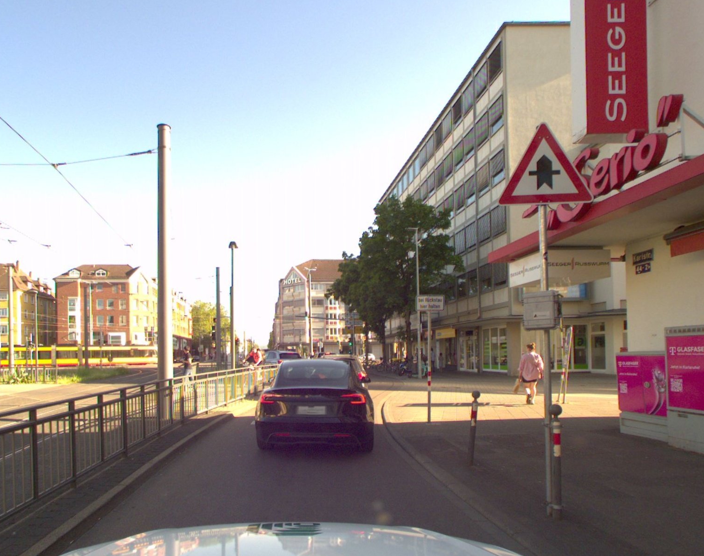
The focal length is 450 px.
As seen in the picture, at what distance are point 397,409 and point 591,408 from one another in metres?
4.78

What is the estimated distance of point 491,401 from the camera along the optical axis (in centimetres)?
1386

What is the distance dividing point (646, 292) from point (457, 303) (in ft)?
86.4

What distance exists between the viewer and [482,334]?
30.6 metres

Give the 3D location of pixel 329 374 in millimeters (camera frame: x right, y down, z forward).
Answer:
(-357, 1373, 6443)

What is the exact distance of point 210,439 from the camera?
7398 mm

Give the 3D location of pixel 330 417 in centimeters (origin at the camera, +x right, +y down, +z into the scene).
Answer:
(-34, 195, 623)

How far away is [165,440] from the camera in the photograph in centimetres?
657

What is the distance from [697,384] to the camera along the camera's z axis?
6.91 metres

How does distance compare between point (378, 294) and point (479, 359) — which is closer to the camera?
point (378, 294)

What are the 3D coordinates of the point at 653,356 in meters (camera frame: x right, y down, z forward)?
(4.58, 1.27, 7.81)

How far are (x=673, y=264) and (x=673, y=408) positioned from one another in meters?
2.27

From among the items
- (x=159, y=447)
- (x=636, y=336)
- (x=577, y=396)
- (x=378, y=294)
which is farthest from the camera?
(x=378, y=294)

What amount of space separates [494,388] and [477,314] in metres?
12.6

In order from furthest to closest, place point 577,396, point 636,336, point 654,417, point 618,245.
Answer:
point 577,396 > point 618,245 > point 636,336 > point 654,417

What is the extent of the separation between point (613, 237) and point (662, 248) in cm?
70

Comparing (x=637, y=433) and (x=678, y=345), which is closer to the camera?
(x=678, y=345)

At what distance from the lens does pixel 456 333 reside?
34.3 metres

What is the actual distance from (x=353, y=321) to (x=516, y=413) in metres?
38.6

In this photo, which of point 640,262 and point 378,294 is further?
point 378,294

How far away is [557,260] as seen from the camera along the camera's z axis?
9025mm

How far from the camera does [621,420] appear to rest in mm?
8336

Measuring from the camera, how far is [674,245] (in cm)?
765
